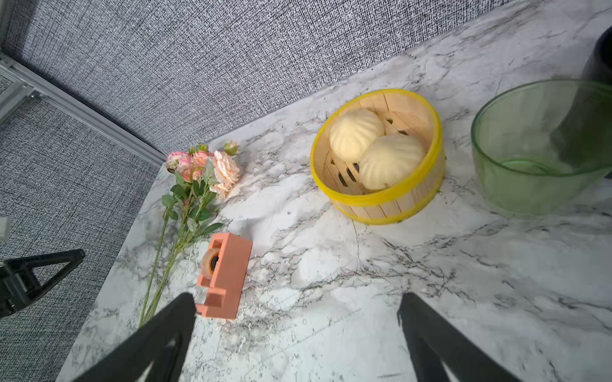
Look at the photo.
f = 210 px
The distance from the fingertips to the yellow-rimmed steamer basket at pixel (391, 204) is 18.2 centimeters.
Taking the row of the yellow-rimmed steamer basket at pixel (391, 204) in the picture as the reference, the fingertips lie below it.
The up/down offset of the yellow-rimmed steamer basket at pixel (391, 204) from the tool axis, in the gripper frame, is 3.7 centimeters down.
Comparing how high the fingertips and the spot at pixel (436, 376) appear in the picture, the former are higher.
